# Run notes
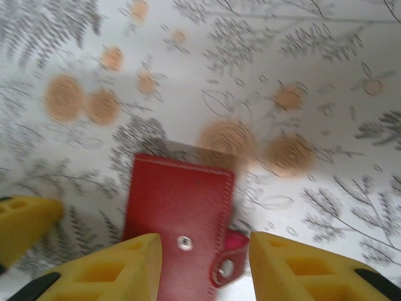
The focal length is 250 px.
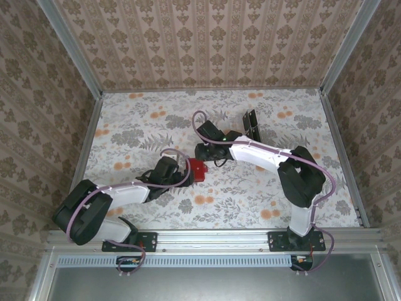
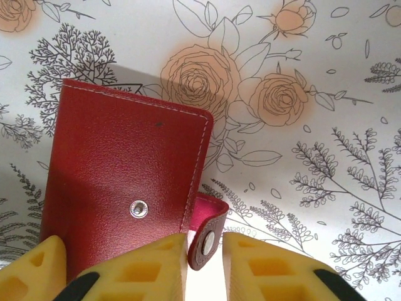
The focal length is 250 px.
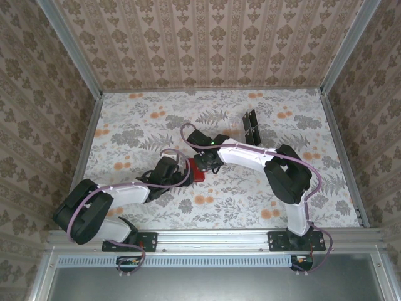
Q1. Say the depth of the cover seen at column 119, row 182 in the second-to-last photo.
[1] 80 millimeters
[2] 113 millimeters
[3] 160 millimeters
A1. [2] 113 millimeters

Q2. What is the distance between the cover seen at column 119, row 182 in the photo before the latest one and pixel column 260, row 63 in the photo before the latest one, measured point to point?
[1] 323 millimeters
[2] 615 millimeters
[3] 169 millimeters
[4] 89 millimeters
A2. [4] 89 millimeters

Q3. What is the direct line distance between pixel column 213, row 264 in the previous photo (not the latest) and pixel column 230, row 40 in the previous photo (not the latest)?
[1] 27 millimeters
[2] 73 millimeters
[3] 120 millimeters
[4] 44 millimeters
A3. [3] 120 millimeters

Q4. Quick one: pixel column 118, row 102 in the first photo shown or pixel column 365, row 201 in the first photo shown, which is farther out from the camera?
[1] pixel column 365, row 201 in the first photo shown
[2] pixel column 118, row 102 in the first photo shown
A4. [2] pixel column 118, row 102 in the first photo shown

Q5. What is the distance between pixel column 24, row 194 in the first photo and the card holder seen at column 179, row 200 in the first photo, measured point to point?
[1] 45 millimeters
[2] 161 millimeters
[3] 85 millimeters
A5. [2] 161 millimeters

